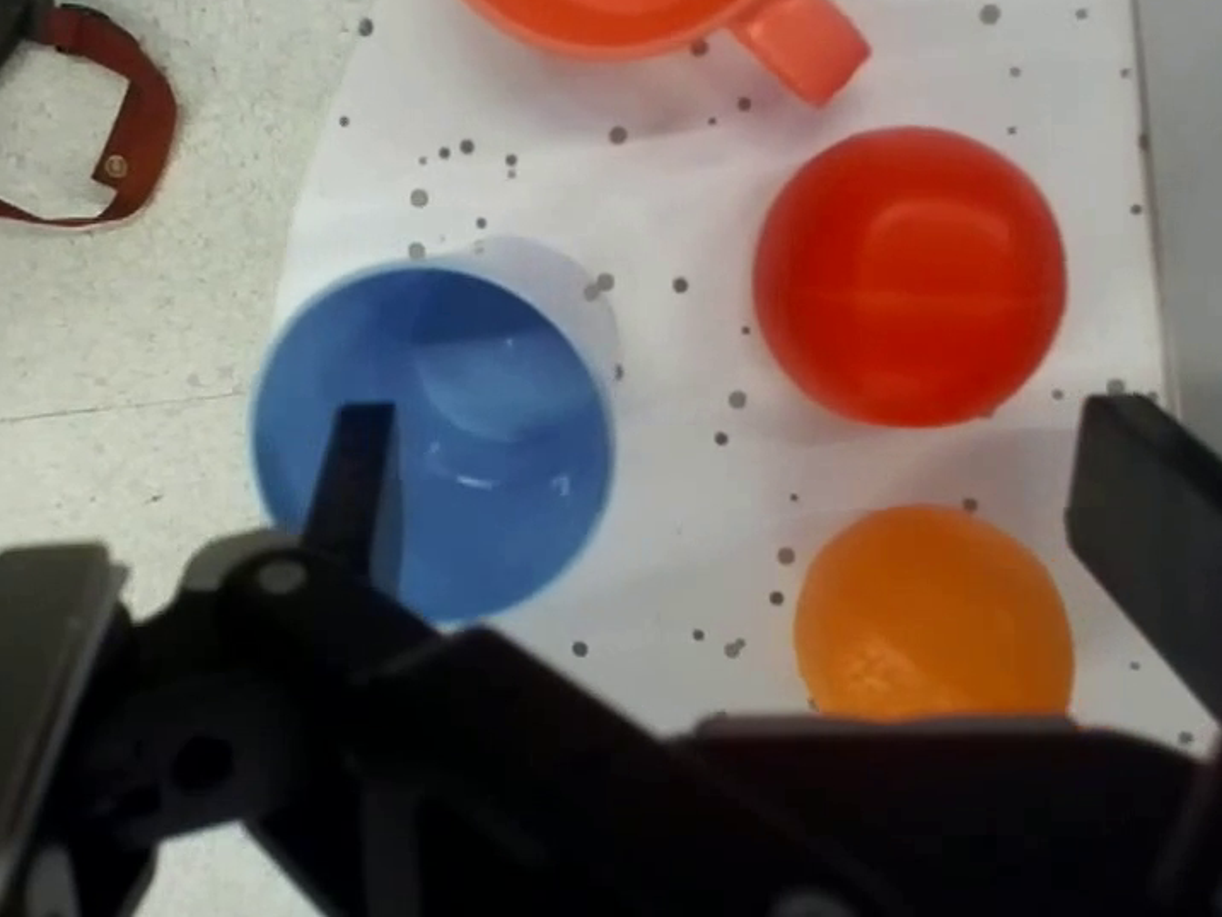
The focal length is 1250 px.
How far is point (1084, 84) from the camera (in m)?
0.201
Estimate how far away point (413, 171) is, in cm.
22.2
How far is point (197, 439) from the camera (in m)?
0.832
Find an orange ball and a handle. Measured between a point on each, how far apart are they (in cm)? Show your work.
Orange ball: pixel (934, 619), depth ≈ 18.7 cm
Handle: pixel (804, 40), depth ≈ 17.7 cm
Offset in the image plane ≈ 8.7 cm
Depth offset = 18.7 - 17.7 = 1.0 cm
Straight-line distance = sqrt(offset in the image plane^2 + depth offset^2) = sqrt(8.7^2 + 1.0^2) = 8.8 cm
